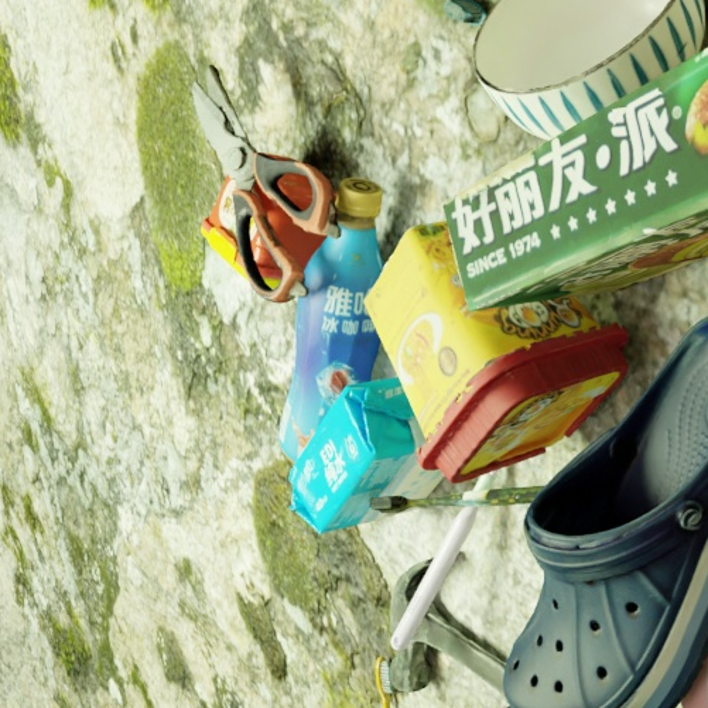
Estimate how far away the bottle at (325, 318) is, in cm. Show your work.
Opposite edges: (340, 183), (302, 450)
True size ≈ 19.4 cm
Size in the image = √((340 - 302)² + (450 - 183)²) = 270 px
Focal length ≈ 1300 px
Distance from the camera = focal length × true size / size in the image = 1300 × 19.4 / 270 = 93.4 cm
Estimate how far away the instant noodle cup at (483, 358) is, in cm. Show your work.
Opposite edges: (369, 291), (588, 417)
True size ≈ 14.6 cm
Size in the image = √((588 - 369)² + (417 - 291)²) = 253 px
Distance from the camera = focal length × true size / size in the image = 1300 × 14.6 / 253 = 75.0 cm
